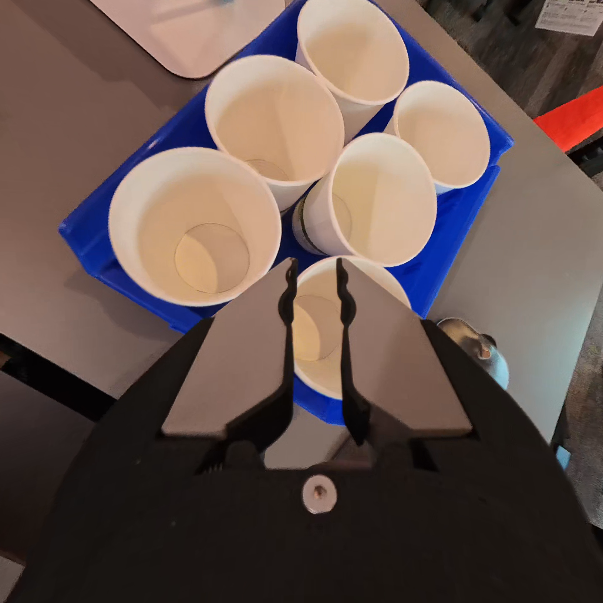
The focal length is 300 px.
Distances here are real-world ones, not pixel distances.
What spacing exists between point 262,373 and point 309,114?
8.23 inches

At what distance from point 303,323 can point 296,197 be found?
11.5 cm

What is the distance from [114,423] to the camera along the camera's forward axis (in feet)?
0.22

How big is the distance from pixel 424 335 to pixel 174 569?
7.4 cm

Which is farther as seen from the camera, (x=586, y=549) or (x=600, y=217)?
(x=600, y=217)

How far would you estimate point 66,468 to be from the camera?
24.0 centimetres

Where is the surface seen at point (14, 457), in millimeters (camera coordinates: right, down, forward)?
(-205, 112, 233)

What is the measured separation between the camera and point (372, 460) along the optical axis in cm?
29.2

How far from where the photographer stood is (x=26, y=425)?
23.6 centimetres

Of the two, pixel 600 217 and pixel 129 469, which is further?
pixel 600 217

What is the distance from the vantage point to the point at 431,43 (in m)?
0.37

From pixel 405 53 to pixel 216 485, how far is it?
0.29m

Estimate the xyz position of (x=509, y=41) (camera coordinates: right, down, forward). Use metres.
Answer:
(1.140, -1.420, 1.497)

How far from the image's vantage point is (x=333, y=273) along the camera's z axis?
0.22 meters

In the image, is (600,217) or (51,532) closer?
(51,532)

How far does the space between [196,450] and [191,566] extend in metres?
0.02

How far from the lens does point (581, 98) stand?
45.79 inches

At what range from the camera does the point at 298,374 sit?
180 millimetres

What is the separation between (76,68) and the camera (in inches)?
10.48

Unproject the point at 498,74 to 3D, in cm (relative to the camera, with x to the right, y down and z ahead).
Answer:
(104.2, -119.1, 145.0)

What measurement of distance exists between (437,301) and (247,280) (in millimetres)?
242
